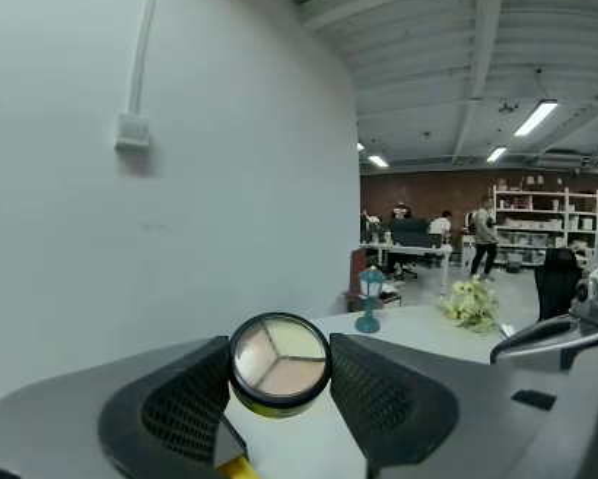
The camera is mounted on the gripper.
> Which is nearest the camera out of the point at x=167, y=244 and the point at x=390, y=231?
The point at x=167, y=244
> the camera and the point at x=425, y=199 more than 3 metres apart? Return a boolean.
True
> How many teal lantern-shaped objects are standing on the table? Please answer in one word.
One
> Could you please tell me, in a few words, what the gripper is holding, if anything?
A round three-section makeup compact.
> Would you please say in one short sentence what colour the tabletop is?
The tabletop is white.
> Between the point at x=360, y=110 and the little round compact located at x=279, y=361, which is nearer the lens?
The little round compact located at x=279, y=361
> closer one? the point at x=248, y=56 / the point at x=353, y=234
The point at x=248, y=56
